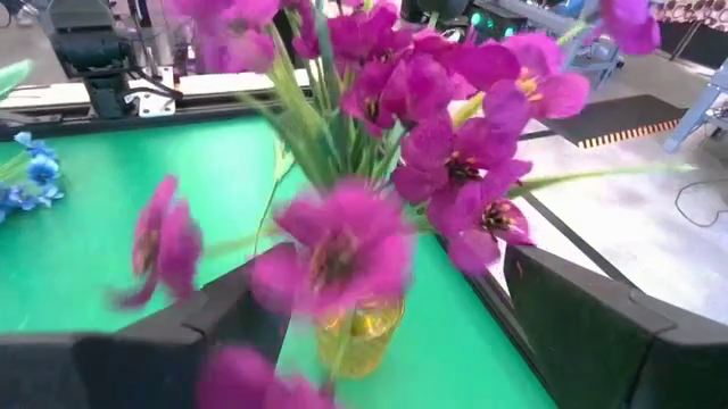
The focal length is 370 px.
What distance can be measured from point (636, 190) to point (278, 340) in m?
2.554

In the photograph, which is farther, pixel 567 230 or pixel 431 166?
pixel 567 230

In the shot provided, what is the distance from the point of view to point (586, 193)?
201.4 cm

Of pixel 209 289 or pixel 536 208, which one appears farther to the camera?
pixel 536 208

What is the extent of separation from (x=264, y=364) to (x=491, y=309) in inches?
12.99

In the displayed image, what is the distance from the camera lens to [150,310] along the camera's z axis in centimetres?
33.6

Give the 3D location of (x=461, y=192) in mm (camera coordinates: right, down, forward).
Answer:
(34, -3, 126)

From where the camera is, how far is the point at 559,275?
0.082 m

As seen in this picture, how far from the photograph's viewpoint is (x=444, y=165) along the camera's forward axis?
127mm

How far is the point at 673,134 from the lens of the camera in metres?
2.654

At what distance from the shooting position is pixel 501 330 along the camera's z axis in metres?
0.354

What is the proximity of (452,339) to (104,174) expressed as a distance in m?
0.473

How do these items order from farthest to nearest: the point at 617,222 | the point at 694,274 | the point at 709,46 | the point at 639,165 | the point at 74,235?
the point at 709,46 → the point at 639,165 → the point at 617,222 → the point at 694,274 → the point at 74,235

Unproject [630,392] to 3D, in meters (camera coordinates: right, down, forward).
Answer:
(0.047, 0.033, 0.064)

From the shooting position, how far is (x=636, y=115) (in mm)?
2863

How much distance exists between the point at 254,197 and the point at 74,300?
0.687 feet

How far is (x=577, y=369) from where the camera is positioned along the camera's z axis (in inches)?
3.02

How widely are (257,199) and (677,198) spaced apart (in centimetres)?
249.7

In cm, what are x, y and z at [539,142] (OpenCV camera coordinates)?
(116.0, -38.5, 240.0)

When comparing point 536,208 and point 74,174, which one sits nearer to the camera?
point 74,174

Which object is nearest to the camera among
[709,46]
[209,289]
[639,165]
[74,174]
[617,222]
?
[209,289]

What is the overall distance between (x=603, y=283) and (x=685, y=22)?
5461mm

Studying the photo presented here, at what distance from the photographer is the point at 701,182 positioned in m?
2.211
